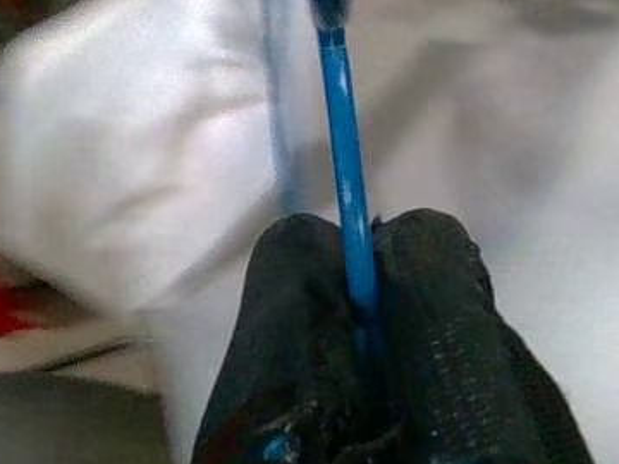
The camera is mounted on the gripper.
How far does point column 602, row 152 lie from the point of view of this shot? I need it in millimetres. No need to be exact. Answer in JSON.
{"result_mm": 236}
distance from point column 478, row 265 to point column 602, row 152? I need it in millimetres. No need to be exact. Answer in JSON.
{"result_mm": 174}
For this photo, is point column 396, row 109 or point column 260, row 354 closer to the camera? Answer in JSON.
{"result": "point column 260, row 354"}
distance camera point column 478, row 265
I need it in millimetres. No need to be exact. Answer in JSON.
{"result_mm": 84}
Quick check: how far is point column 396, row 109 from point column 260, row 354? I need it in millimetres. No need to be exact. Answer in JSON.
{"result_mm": 198}
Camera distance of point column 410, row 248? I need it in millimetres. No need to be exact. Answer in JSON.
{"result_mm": 82}
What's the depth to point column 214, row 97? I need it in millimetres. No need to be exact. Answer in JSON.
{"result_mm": 251}
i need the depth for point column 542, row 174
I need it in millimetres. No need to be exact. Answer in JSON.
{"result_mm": 233}
